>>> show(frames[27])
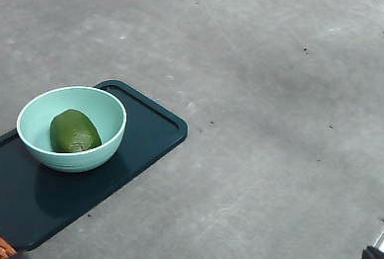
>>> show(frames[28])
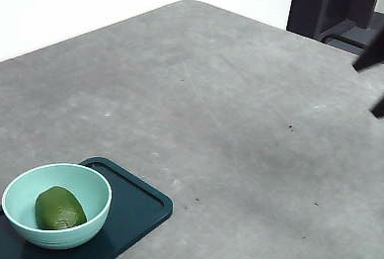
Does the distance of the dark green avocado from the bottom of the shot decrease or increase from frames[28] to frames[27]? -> increase
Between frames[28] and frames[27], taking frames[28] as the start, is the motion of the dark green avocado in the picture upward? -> yes
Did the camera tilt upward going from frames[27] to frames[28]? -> yes
